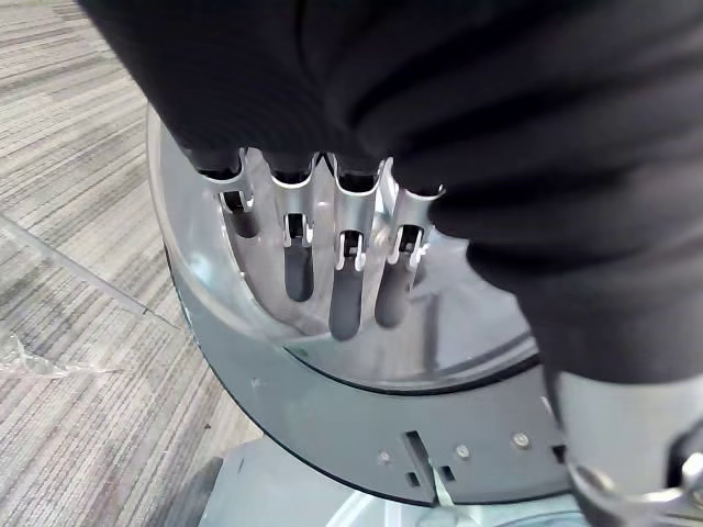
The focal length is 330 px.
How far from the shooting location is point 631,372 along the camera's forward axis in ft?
0.188

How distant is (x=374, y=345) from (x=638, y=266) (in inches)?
4.93

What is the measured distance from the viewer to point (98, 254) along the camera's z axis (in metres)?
0.467

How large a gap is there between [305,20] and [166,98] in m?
0.037

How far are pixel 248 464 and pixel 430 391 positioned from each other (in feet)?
1.353

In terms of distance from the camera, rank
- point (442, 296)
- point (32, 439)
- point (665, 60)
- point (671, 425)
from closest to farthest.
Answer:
1. point (665, 60)
2. point (671, 425)
3. point (442, 296)
4. point (32, 439)

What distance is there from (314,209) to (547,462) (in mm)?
151

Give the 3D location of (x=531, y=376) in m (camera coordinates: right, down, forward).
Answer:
(0.069, 0.041, 0.135)

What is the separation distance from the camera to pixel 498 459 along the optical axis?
6.05 inches

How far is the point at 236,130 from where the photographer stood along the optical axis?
0.256 ft

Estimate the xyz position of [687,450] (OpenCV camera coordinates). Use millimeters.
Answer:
(65, 35, 65)

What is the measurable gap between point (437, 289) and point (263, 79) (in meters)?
0.110

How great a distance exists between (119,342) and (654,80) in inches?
21.27

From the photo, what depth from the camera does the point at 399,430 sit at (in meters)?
0.173

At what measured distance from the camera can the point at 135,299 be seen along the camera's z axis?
0.476 m

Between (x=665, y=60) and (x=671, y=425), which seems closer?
(x=665, y=60)

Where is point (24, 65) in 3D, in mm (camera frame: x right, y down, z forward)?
(-534, -333, 514)

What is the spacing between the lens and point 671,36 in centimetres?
3.6

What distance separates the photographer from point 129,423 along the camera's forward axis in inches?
15.88

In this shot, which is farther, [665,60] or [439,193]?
[439,193]

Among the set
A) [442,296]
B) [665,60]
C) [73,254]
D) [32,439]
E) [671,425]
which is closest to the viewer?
[665,60]

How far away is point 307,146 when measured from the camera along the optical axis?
8.0cm

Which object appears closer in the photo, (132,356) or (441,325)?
(441,325)
